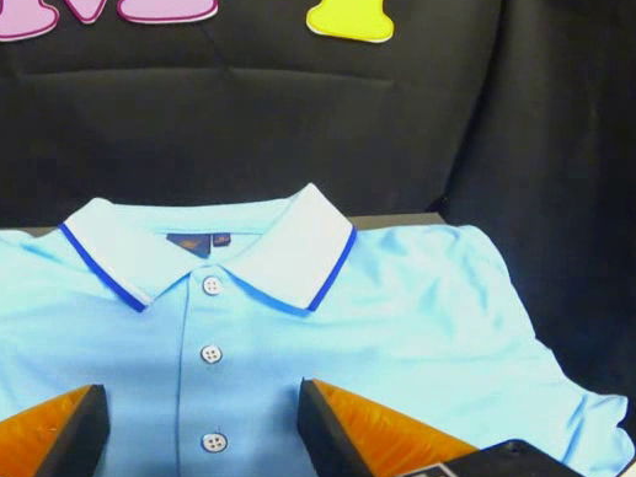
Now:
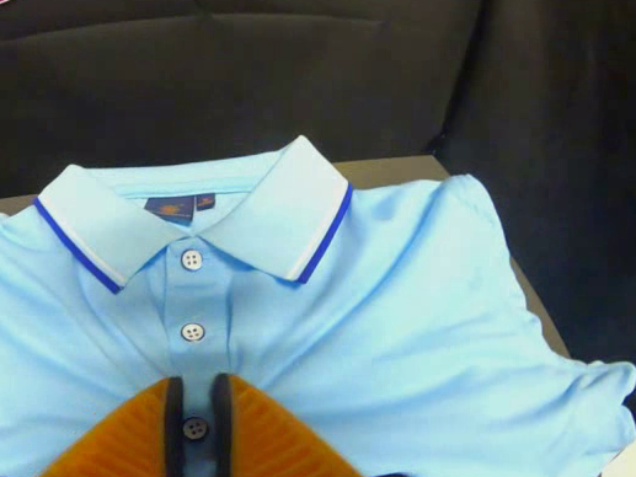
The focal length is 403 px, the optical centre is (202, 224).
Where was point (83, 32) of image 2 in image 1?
[107, 75]
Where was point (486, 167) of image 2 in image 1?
[488, 223]
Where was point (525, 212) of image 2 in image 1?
[525, 264]
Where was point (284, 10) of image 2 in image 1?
[301, 68]
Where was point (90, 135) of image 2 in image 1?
[103, 179]
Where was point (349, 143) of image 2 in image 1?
[355, 202]
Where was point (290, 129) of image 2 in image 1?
[300, 182]
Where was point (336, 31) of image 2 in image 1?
[349, 90]
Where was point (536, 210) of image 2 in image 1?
[535, 267]
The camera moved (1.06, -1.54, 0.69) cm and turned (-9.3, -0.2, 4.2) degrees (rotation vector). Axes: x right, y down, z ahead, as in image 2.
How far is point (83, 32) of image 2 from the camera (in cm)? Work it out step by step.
In image 1: (107, 75)
Lens distortion: too large to triangulate
Depth by eye ~ 51.5 cm
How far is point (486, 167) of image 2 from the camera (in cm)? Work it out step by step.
In image 1: (488, 223)
Lens distortion: too large to triangulate
Depth by eye ~ 64.7 cm
